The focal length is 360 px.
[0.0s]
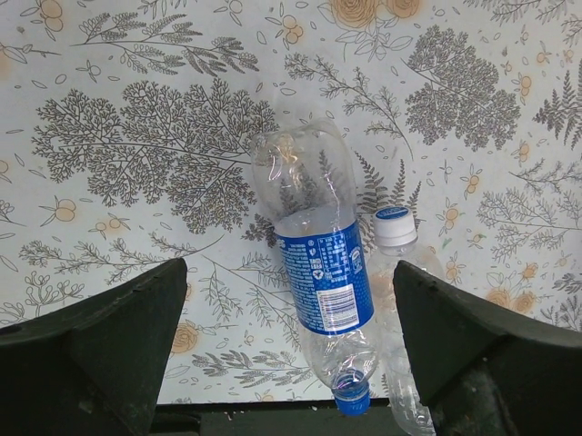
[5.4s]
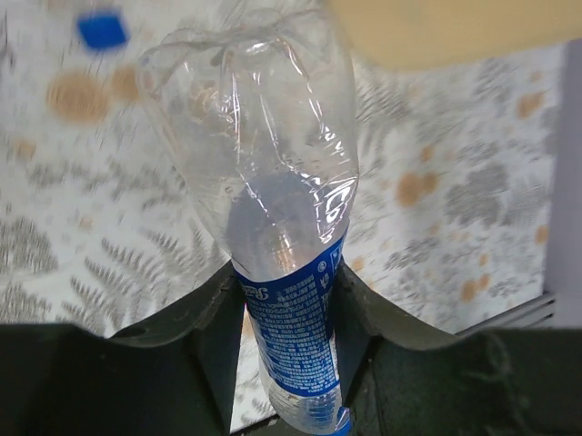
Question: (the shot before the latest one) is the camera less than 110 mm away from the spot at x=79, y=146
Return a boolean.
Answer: False

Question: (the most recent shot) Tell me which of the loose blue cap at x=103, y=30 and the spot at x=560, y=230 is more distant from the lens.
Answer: The spot at x=560, y=230 sits farther back.

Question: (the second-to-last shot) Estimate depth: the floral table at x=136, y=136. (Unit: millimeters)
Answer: Close to 230 mm.

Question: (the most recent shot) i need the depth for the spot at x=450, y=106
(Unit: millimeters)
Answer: I'd estimate 471 mm.

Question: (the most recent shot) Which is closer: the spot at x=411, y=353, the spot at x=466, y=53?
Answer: The spot at x=411, y=353.

